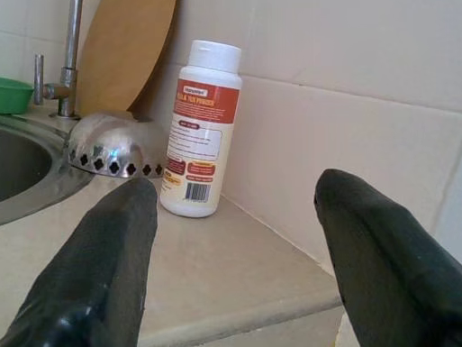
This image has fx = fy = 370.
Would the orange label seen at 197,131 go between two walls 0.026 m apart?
no
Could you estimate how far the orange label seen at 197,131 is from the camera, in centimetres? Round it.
Approximately 28 cm.
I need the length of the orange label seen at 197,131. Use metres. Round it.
0.09 m, roughly.
